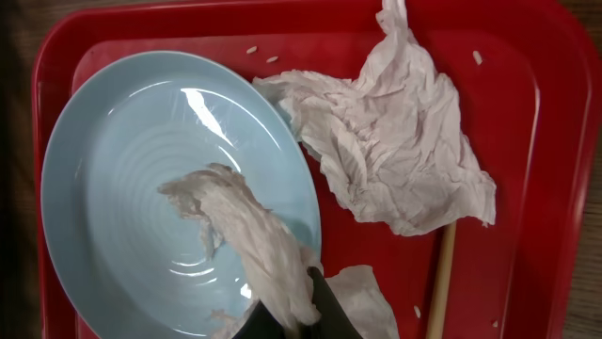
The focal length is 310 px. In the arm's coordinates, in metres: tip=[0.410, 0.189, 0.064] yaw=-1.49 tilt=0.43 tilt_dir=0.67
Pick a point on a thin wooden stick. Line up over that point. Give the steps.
Thin wooden stick: at (446, 255)
Going straight down, the gripper lands at: (331, 224)
Offset right in the picture ≈ 0.056 m
Offset up in the picture ≈ -0.012 m
Picture right, in the arm's axes = (cos(yaw), sin(yaw)) = (cos(-1.49), sin(-1.49)) = (0.081, -0.997)
Picture up, in the arm's axes = (-sin(yaw), cos(yaw)) = (0.997, 0.081)
Move = offset right × picture right + offset up × picture up = 0.056 × (0.081, -0.997) + (-0.012) × (0.997, 0.081) = (-0.007, -0.057) m
New position = tip + move = (0.410, 0.189) + (-0.007, -0.057) = (0.403, 0.132) m
Length of the move = √((-0.007)² + (-0.057)²) = 0.057 m
Lined up already (within 0.02 m)? 0.057 ≥ 0.02, so no
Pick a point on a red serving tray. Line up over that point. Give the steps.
Red serving tray: at (530, 93)
Going straight down, the gripper lands at: (331, 224)
Offset right in the picture ≈ 0.088 m
Offset up in the picture ≈ 0.065 m
Picture right, in the arm's axes = (cos(yaw), sin(yaw)) = (cos(-1.49), sin(-1.49)) = (0.081, -0.997)
Picture up, in the arm's axes = (-sin(yaw), cos(yaw)) = (0.997, 0.081)
Move = offset right × picture right + offset up × picture up = 0.088 × (0.081, -0.997) + 0.065 × (0.997, 0.081) = (0.072, -0.082) m
New position = tip + move = (0.410, 0.189) + (0.072, -0.082) = (0.482, 0.107) m
Length of the move = √(0.072² + (-0.082)²) = 0.109 m
Lined up already (within 0.02 m)? 0.109 ≥ 0.02, so no
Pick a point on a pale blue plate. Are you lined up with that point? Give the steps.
Pale blue plate: at (166, 116)
Going straight down, the gripper lands at: (331, 224)
Offset right in the picture ≈ -0.101 m
Offset up in the picture ≈ 0.059 m
Picture right, in the arm's axes = (cos(yaw), sin(yaw)) = (cos(-1.49), sin(-1.49)) = (0.081, -0.997)
Picture up, in the arm's axes = (-sin(yaw), cos(yaw)) = (0.997, 0.081)
Move = offset right × picture right + offset up × picture up = -0.101 × (0.081, -0.997) + 0.059 × (0.997, 0.081) = (0.051, 0.105) m
New position = tip + move = (0.410, 0.189) + (0.051, 0.105) = (0.461, 0.294) m
Length of the move = √(0.051² + 0.105²) = 0.117 m
Lined up (within 0.02 m)? 0.117 ≥ 0.02, so no
